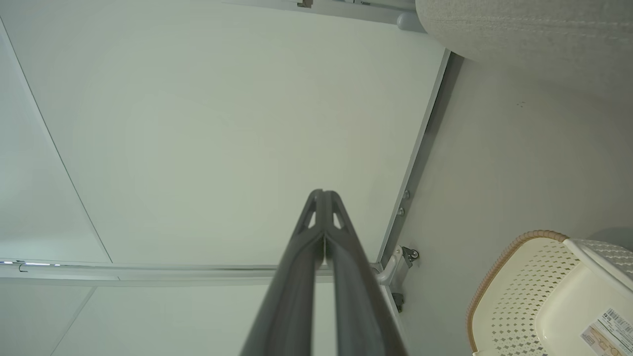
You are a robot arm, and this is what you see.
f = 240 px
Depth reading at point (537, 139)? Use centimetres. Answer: 48.5
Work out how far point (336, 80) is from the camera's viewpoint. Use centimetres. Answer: 70.2
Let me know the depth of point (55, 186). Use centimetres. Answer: 79.4
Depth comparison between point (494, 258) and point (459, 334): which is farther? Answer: point (459, 334)
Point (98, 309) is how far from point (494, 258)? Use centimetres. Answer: 124.3
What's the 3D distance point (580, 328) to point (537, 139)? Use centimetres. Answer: 35.1
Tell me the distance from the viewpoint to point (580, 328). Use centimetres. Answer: 38.0
